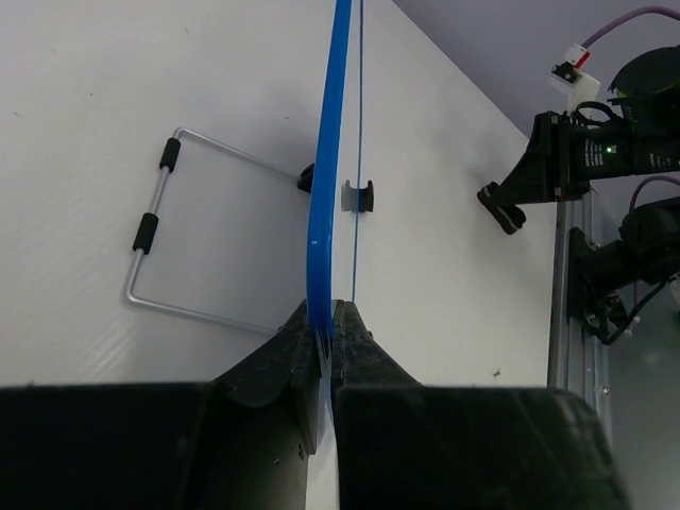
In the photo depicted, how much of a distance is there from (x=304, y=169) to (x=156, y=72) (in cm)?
14.2

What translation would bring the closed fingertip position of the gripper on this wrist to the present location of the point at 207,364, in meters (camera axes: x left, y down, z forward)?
(0.076, 0.047, 0.102)

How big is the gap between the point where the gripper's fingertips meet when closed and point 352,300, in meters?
0.19

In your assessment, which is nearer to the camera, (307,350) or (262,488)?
(262,488)

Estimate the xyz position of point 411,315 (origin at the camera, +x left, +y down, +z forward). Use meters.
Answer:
(-0.061, 0.048, 0.367)

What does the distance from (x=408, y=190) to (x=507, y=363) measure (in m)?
0.20

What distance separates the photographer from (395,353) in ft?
1.10

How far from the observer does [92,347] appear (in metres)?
0.22

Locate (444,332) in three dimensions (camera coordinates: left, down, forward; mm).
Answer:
(-93, 65, 381)

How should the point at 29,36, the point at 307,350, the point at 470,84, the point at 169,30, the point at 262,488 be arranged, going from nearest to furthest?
1. the point at 262,488
2. the point at 307,350
3. the point at 29,36
4. the point at 169,30
5. the point at 470,84

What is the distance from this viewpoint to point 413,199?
1.475 feet

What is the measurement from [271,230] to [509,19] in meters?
0.63

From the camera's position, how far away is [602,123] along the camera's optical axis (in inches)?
17.33

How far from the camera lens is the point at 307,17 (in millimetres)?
506

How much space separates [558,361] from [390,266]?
0.24 m

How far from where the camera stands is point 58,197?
248 millimetres

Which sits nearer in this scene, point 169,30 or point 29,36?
point 29,36

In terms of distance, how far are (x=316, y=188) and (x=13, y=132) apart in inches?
9.99

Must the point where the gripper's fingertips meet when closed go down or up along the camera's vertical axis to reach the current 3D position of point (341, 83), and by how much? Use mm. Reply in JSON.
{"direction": "up", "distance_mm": 67}

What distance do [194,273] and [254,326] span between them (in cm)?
5.3

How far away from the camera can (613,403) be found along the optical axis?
19.07 inches

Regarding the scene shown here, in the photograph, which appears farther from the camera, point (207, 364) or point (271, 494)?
point (207, 364)

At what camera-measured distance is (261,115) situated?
379 millimetres

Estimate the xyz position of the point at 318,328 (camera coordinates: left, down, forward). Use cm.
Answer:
(0.6, 1.7, 10.5)

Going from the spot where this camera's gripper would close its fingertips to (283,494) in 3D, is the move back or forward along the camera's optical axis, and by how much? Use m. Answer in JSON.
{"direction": "back", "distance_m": 0.076}

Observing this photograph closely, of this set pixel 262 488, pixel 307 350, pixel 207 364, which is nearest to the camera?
pixel 262 488

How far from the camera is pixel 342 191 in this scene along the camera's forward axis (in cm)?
38.6
